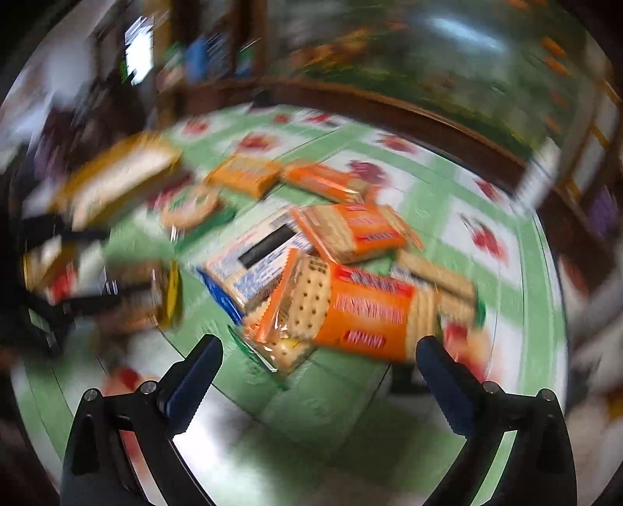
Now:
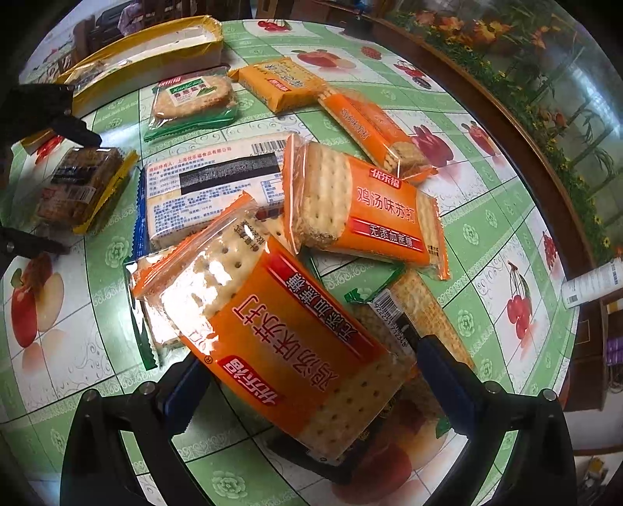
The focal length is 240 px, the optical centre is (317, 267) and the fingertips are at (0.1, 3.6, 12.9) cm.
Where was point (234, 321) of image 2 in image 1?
[338, 313]
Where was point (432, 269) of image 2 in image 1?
[412, 245]
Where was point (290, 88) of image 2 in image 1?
[259, 177]
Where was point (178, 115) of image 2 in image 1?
[194, 224]
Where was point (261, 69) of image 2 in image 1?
[227, 171]
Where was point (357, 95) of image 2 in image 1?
[303, 162]
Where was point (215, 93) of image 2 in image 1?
[209, 200]
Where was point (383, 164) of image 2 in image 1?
[347, 201]
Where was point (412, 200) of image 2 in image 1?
[377, 212]
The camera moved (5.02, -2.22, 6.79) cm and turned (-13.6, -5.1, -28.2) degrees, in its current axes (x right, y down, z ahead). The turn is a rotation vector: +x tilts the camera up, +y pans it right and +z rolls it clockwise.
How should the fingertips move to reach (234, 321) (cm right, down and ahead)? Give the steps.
Match in image 1: (338, 313)
Lens distortion: small
With the camera's turn undone = (338, 313) rotated by (13.6, 5.1, 28.2) degrees = (348, 267)
Shift in x = 348 - 234 = 114 px
Pixels from centre = 348 - 317 = 31 px
Depth = (focal length * move right - pixels from centre * move ahead) / shift = (240 * 5.02 - 31 * 6.79) / 114 = (1204.8 - 210.49) / 114 = 994.31 / 114 = 8.7 cm
Right of the camera ~ -3.2 cm
Down from the camera ~ 2.1 cm
From the fingertips = (right, down, depth) - fingertips = (-3.2, 2.1, 8.7) - (0.1, 3.6, 12.9) = (-3.3, -1.5, -4.2) cm
Would the fingertips close on that exact spot? no
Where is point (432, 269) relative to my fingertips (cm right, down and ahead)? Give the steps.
Match in image 1: (412, 245)
Lens distortion: small
With the camera's turn undone = (412, 245) rotated by (13.6, 5.1, 28.2) degrees = (453, 243)
Shift in y = 243 - 269 = -26 px
Pixels from centre = 243 - 267 = -24 px
Depth = (focal length * move down - pixels from centre * move ahead) / shift = (240 * (-2.22) - (-24) * 6.79) / (-26) = (-532.8 - (-162.96)) / (-26) = -369.84 / (-26) = 14.2 cm
Right of the camera ~ 7.4 cm
Down from the camera ~ 0.2 cm
From the fingertips = (right, down, depth) - fingertips = (7.4, 0.2, 14.2) - (0.1, 3.6, 12.9) = (7.3, -3.4, 1.3) cm
Would the fingertips close on that exact spot? no
